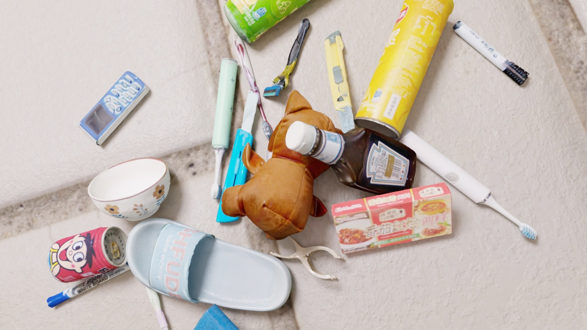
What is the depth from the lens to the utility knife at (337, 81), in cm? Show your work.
Edges: (332, 33), (345, 132)
True span across the view ≈ 14.7 cm
Span in pixels = √((345 − 332)² + (132 − 33)²) = 100 px
Focal length ≈ 420 px
Depth = focal length × true span ÷ span in pixels = 420 × 14.7 ÷ 100 = 61.7 cm
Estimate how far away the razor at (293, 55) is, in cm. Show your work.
Edges: (309, 19), (266, 97)
True span across the view ≈ 13.8 cm
Span in pixels = √((309 − 266)² + (97 − 19)²) = 89 px
Depth = focal length × true span ÷ span in pixels = 420 × 13.8 ÷ 89 = 65.1 cm
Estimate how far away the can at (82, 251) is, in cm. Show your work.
Edges: (48, 263), (126, 240)
True span across the view ≈ 12.0 cm
Span in pixels = √((126 − 48)² + (263 − 240)²) = 81 px
Depth = focal length × true span ÷ span in pixels = 420 × 12.0 ÷ 81 = 62.2 cm
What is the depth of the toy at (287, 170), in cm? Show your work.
Edges: (298, 92), (229, 216)
True span across the view ≈ 19.6 cm
Span in pixels = √((298 − 229)² + (216 − 92)²) = 142 px
Depth = focal length × true span ÷ span in pixels = 420 × 19.6 ÷ 142 = 58.0 cm
